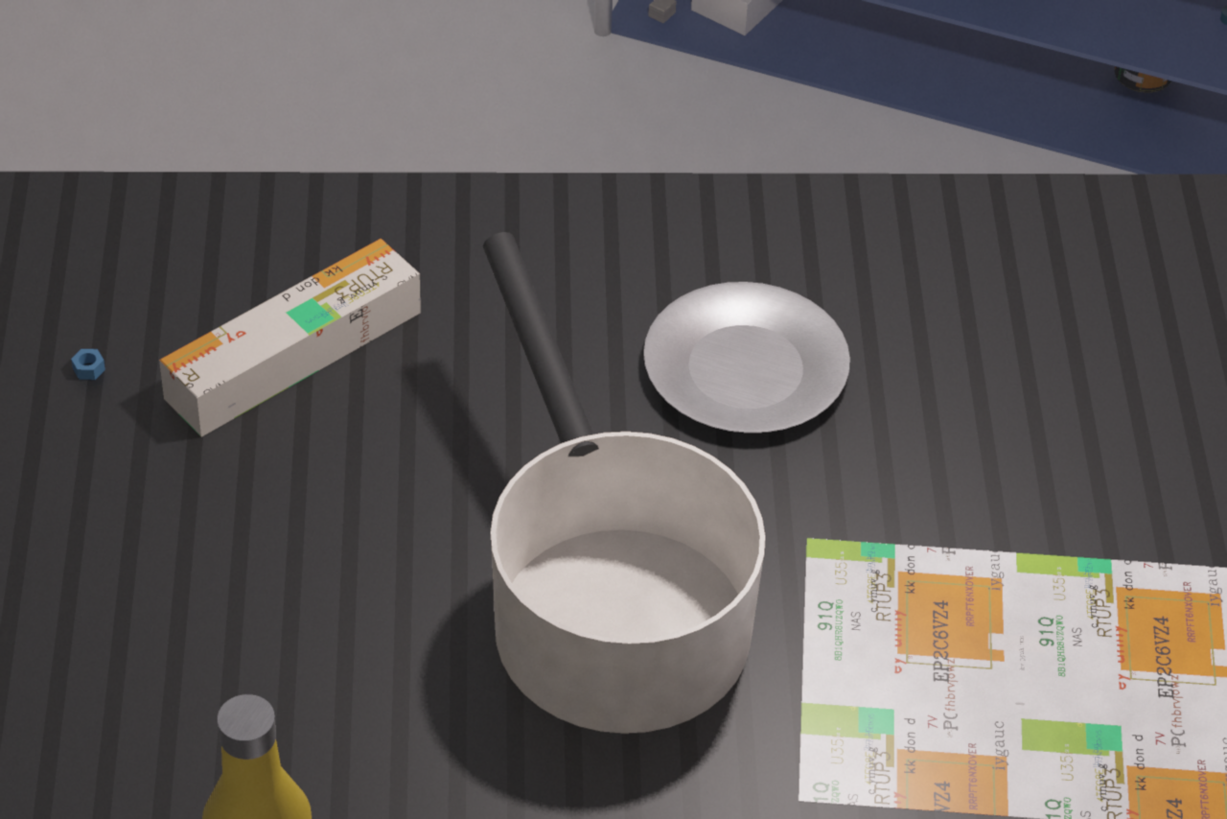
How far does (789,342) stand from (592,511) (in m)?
0.224

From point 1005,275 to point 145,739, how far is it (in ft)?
2.333

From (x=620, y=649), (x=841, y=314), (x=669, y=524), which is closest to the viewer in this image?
(x=620, y=649)

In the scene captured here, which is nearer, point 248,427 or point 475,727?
point 475,727

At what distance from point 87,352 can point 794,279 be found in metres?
0.502

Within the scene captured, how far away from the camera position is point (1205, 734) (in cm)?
185.4

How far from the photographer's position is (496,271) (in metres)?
1.950

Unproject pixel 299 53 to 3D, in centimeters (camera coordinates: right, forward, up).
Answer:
(-35.5, 332.9, 40.2)

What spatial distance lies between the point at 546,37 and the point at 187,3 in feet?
1.364

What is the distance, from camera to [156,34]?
10.970 feet

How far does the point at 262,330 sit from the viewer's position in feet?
6.591

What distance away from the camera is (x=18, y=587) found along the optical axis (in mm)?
1905

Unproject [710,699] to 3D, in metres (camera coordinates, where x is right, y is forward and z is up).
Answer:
(0.061, 1.850, -0.182)

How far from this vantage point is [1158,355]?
207.4 centimetres

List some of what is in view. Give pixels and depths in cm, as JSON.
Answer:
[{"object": "box", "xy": [289, 337], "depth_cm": 200.6}, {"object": "pot", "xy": [616, 557], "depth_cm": 193.1}]

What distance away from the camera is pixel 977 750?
6.038ft

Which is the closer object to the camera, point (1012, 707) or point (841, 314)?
point (1012, 707)

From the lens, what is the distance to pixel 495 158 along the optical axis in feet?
10.569
